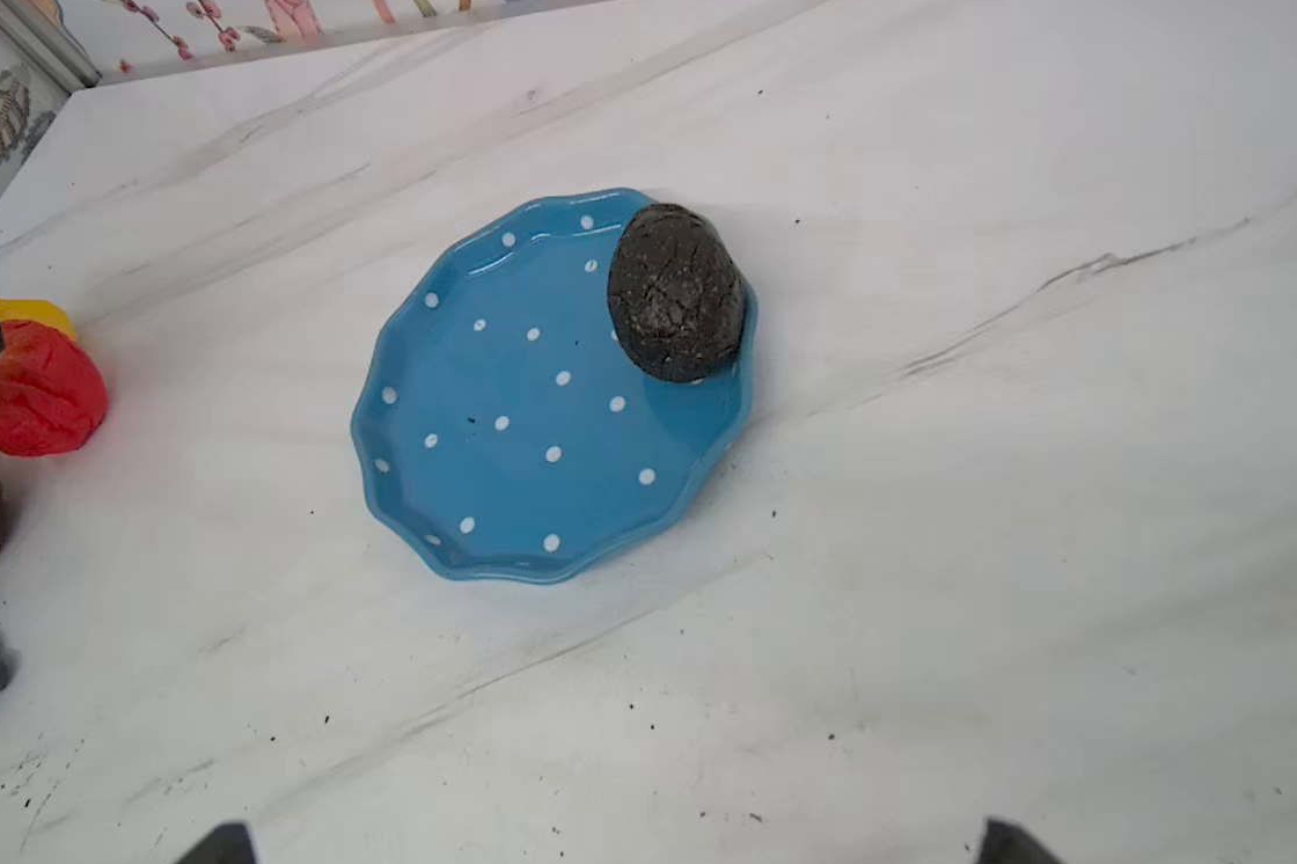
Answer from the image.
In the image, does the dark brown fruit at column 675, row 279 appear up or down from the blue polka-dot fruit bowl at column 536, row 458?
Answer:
Up
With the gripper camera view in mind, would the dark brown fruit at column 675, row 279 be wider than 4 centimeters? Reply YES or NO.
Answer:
YES
